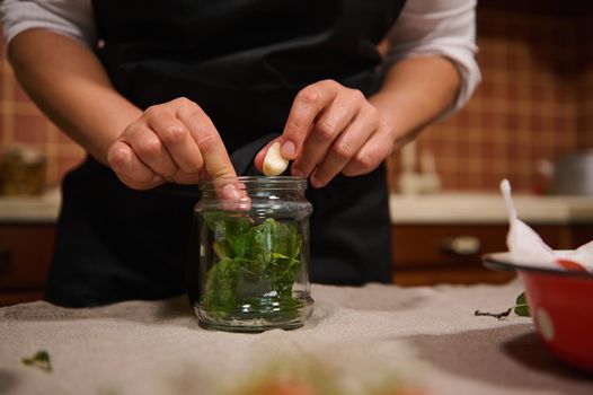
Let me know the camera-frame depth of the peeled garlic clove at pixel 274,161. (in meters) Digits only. 0.670
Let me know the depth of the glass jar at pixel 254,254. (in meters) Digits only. 0.620
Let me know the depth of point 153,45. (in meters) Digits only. 0.809
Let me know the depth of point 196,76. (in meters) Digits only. 0.798
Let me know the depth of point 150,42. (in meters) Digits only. 0.811
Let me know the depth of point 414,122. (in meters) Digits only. 0.852
